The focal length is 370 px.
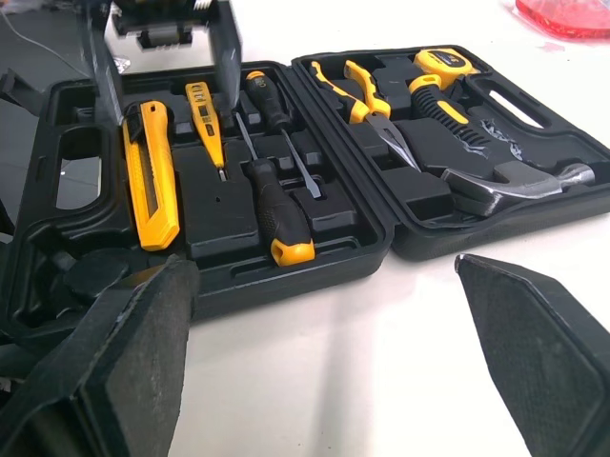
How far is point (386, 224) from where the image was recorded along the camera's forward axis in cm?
21.8

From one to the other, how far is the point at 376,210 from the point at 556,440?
16.7 cm

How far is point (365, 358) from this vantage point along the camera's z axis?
0.19 metres

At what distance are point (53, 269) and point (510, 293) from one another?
0.21 m

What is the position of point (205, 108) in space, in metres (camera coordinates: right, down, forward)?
(-0.078, -0.096, 0.296)

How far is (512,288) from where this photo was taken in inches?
2.96

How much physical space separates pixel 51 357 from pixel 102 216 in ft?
0.58

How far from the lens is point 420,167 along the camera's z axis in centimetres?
26.4

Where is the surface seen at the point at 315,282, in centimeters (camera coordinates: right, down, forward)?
(0.6, 2.9, 20.3)

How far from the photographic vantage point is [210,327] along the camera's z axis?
7.81 inches

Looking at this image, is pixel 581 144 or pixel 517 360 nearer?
pixel 517 360

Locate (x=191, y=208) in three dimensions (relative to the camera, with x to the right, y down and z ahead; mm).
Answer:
(-68, -13, 226)

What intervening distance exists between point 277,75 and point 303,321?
23.0 centimetres

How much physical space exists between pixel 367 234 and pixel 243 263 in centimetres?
7.4

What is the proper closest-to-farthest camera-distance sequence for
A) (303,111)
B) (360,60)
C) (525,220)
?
(525,220) < (303,111) < (360,60)

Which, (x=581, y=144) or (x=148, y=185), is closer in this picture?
(x=148, y=185)

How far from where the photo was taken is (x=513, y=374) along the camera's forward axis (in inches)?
2.97

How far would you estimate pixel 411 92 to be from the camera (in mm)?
334

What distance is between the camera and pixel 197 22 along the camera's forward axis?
0.884 feet

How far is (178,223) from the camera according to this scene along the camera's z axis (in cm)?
22.4

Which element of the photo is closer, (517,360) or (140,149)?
(517,360)

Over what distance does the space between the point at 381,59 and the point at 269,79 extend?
124 millimetres

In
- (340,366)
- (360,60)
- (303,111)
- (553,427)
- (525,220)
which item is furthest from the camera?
(360,60)
